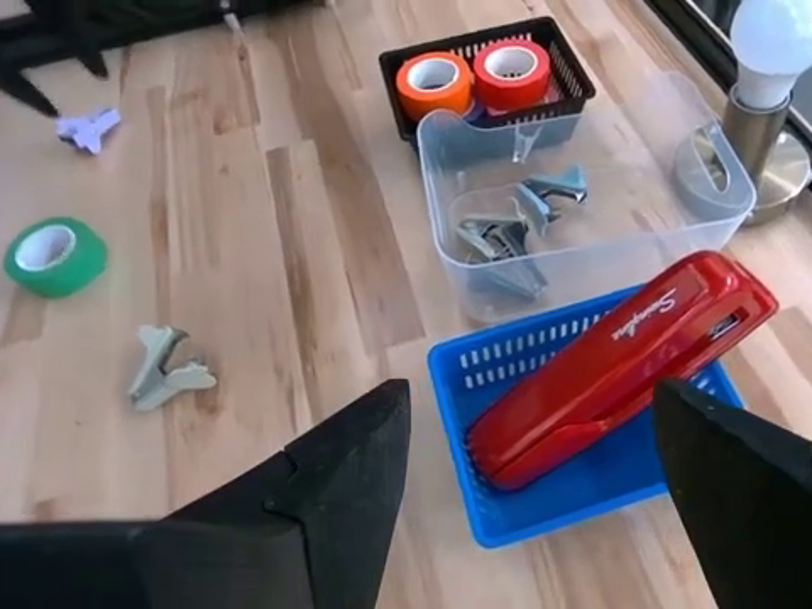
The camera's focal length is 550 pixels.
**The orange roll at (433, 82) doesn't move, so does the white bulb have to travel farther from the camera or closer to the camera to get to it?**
Farther

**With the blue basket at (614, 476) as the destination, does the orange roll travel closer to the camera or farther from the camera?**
Closer

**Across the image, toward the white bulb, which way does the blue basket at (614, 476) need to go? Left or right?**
Right

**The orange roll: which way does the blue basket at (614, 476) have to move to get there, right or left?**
Left

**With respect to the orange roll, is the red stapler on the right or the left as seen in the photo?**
Right

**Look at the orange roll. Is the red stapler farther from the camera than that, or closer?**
Closer

